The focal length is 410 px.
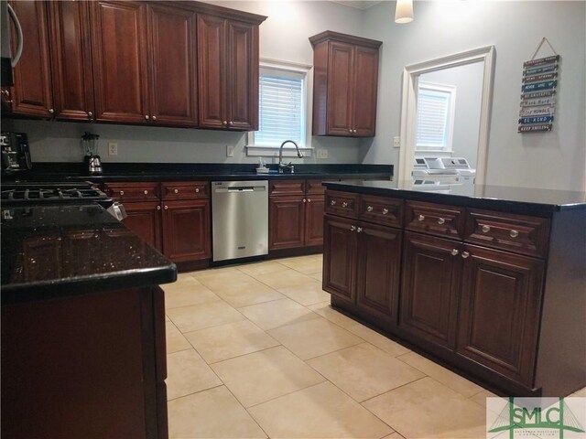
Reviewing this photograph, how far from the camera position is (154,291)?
73 centimetres

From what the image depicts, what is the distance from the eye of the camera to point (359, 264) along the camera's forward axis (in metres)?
2.62

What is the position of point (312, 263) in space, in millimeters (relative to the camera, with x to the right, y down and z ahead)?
(200, 451, 4195)

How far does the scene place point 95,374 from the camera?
697 mm

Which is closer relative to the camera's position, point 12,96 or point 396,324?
point 396,324

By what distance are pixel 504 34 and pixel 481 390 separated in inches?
126

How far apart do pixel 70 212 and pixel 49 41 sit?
2.63 metres

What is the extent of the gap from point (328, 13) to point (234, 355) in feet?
14.1

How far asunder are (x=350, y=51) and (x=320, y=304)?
125 inches

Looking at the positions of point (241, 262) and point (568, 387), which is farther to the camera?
point (241, 262)

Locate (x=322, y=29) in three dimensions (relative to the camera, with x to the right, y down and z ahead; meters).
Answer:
(0.36, -2.28, 4.96)

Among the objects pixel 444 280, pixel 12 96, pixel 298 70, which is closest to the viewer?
pixel 444 280

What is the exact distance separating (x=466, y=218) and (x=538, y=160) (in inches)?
81.4

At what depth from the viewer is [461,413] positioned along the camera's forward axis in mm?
1744

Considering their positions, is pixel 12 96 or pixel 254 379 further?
pixel 12 96

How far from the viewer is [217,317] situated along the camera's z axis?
2.76 meters

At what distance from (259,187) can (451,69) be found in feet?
12.6

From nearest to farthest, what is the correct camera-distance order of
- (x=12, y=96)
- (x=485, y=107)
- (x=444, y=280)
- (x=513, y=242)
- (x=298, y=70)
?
(x=513, y=242) < (x=444, y=280) < (x=12, y=96) < (x=485, y=107) < (x=298, y=70)

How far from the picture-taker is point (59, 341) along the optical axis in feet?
2.17

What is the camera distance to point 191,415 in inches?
67.6

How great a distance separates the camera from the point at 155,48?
12.0ft

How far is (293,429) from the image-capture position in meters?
1.64

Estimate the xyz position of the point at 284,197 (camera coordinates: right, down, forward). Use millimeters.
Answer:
(-90, -231, 4258)
